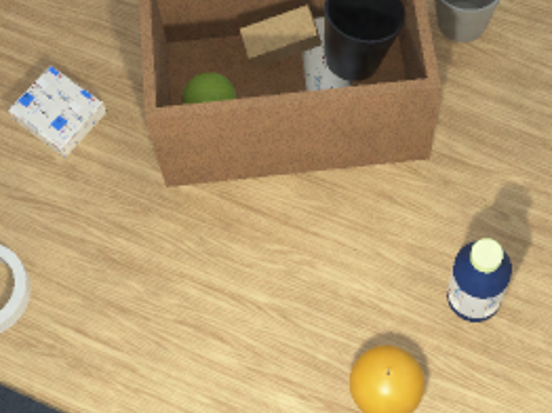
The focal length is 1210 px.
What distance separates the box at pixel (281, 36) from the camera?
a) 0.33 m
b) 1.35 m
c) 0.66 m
b
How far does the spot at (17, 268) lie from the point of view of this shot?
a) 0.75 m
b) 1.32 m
b
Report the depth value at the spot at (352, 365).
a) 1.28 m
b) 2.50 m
a
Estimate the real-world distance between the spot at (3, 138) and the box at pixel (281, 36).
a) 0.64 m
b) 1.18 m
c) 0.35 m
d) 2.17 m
c
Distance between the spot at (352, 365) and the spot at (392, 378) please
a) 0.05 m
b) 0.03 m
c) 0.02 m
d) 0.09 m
d
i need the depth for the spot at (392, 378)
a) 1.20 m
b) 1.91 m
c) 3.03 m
a
